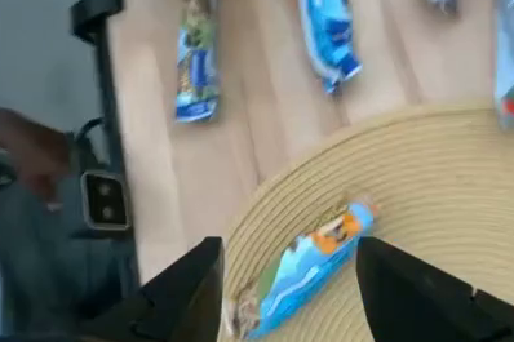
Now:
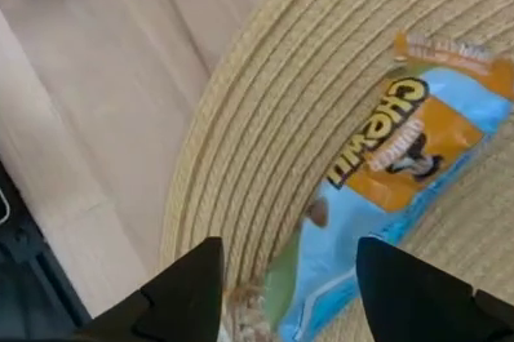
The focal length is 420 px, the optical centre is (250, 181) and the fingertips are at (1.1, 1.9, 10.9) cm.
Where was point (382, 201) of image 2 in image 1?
[321, 248]
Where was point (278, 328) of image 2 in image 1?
[260, 305]
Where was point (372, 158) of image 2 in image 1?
[320, 229]
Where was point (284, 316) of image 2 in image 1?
[265, 299]
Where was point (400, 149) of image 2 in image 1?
[332, 227]
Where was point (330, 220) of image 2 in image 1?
[297, 252]
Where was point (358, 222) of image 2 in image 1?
[308, 256]
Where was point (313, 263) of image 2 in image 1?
[284, 273]
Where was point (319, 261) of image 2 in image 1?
[288, 272]
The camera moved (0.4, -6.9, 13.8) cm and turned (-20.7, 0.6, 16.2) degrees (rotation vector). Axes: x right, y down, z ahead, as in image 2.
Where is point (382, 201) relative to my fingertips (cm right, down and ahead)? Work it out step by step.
Same point in image 1: (321, 248)
Lens distortion: small
With the camera's turn undone = (321, 248) rotated by (20.7, -0.6, -16.2) degrees = (312, 74)
Disparity in y = 74 - 201 = -127 px
Pixels from centre = 74 - 181 = -107 px
Depth = (focal length × move down - pixels from centre × move ahead) / disparity = (420 × (-6.9) - (-107) × 13.8) / (-127) = (-2898 - (-1476.6)) / (-127) = -1421.4 / (-127) = 11.2 cm
Right of the camera = (x - centre x) × depth / focal length = (382 - 250) × 11.2 / 420 = 3.5 cm
Down from the camera = (y - centre y) × depth / focal length = (201 - 181) × 11.2 / 420 = 0.5 cm
Offset = (right, down, depth) - fingertips = (3.5, 0.5, 11.2) - (1.1, 1.9, 10.9) = (2.4, -1.4, 0.3) cm
Between the fingers? maybe
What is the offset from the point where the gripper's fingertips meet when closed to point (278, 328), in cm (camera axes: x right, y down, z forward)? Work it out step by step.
Same point in image 1: (260, 305)
Lens distortion: small
With the camera's turn undone = (260, 305) rotated by (20.7, -0.6, -16.2) degrees = (267, 145)
Disparity in y = 145 - 328 = -183 px
Pixels from centre = 145 - 181 = -36 px
Depth = (focal length × move down - pixels from centre × move ahead) / disparity = (420 × (-6.9) - (-36) × 13.8) / (-183) = (-2898 - (-496.8)) / (-183) = -2401.2 / (-183) = 13.1 cm
Right of the camera = (x - centre x) × depth / focal length = (278 - 250) × 13.1 / 420 = 0.9 cm
Down from the camera = (y - centre y) × depth / focal length = (328 - 181) × 13.1 / 420 = 4.6 cm
Offset = (right, down, depth) - fingertips = (0.9, 4.6, 13.1) - (1.1, 1.9, 10.9) = (-0.2, 2.7, 2.2) cm
Between the fingers? no
